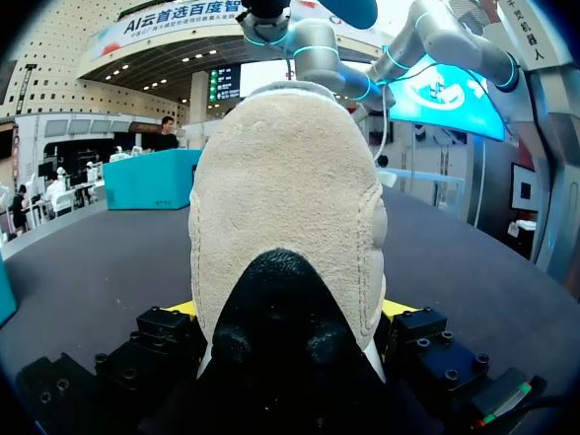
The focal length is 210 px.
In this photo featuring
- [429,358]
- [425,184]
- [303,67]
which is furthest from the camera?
[425,184]

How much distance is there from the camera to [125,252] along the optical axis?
0.216 m

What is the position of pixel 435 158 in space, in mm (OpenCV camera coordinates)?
(2726, -1124, 3118)

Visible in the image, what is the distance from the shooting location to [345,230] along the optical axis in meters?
0.058

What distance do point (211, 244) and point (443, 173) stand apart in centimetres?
405.6

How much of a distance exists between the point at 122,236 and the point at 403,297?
15.61 inches

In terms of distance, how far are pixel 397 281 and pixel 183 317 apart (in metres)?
0.173

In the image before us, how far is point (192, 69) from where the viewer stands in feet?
17.199

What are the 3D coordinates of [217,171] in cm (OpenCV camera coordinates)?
(-2.2, -1.4, 6.1)

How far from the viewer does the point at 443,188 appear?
2.431 m

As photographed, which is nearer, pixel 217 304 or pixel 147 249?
pixel 217 304

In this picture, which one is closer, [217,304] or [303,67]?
[217,304]

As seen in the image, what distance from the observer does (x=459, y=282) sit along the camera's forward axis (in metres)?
0.149

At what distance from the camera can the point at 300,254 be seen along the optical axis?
56mm

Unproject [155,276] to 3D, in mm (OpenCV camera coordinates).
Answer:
(-134, 58, 171)

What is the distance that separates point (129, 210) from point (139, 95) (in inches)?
316.14

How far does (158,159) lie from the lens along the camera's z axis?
0.400 metres

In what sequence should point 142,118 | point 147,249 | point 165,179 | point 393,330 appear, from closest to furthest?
point 393,330
point 147,249
point 165,179
point 142,118

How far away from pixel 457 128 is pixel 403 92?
482 mm

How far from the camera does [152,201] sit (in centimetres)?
43.1

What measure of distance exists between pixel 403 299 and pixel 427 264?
0.255 ft

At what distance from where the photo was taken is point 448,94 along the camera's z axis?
100.3cm
